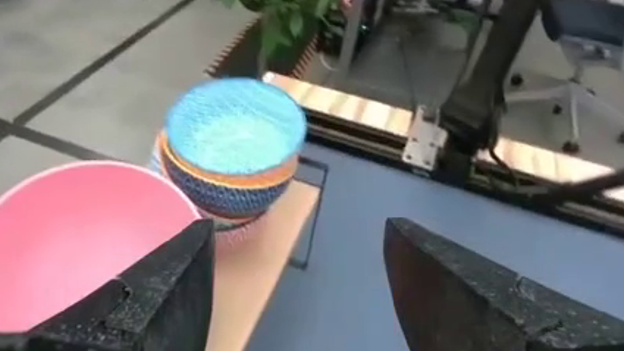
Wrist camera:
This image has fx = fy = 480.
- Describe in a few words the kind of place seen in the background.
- an indoor workspace or office
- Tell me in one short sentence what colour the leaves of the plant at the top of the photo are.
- The leaves are green.
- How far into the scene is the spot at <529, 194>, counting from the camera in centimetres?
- 87.4 cm
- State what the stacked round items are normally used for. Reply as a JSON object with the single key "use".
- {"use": "holding food"}
